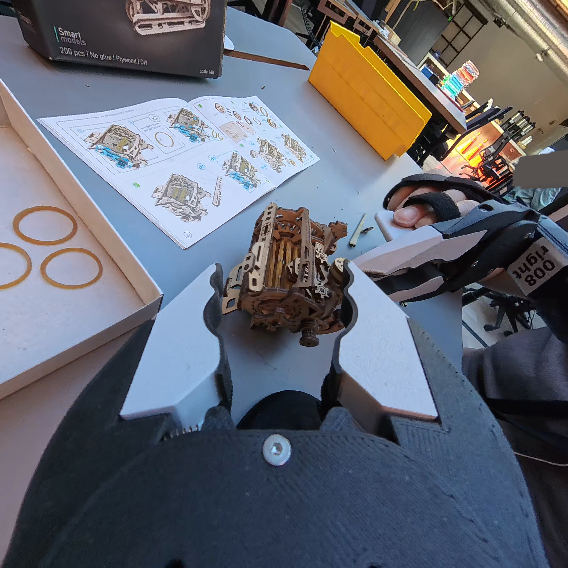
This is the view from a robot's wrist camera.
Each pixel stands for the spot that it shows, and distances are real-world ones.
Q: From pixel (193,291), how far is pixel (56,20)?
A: roughly 26.4 cm
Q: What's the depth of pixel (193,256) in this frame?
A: roughly 19.0 cm
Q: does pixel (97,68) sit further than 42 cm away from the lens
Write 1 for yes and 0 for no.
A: 0
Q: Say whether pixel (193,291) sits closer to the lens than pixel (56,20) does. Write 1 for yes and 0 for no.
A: 1
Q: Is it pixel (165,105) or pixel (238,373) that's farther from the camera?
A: pixel (165,105)
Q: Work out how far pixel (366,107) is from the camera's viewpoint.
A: roughly 53.1 cm
